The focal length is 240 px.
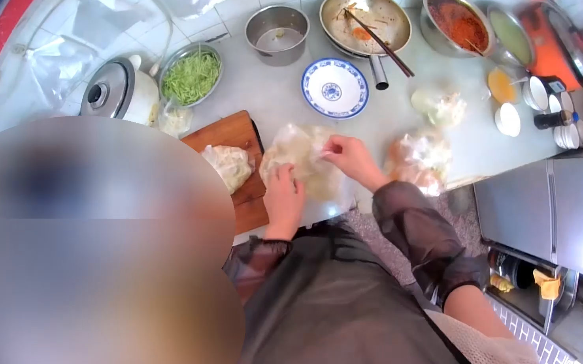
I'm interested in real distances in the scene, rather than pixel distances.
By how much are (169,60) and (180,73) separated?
6.0 cm

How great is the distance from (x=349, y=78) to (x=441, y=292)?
53.7cm

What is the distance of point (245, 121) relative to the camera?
0.611 m

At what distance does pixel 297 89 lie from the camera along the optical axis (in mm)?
589

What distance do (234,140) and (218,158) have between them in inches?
3.13

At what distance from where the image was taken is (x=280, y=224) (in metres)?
0.435

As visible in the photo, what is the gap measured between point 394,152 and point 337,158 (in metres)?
0.209

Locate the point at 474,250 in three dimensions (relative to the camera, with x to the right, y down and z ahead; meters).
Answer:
(1.267, 0.441, 1.281)

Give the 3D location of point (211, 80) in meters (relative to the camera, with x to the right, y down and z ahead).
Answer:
(-0.221, -0.283, 0.603)

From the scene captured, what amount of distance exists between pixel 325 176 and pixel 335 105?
187 mm

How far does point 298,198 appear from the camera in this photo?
0.463 meters

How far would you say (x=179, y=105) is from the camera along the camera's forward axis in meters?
0.585

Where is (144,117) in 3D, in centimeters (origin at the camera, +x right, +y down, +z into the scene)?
(-38.7, -17.7, 53.9)

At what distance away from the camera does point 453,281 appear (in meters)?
0.285

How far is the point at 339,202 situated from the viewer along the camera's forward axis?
57.8cm

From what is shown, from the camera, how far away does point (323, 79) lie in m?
0.603

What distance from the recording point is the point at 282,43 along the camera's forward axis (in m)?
0.634
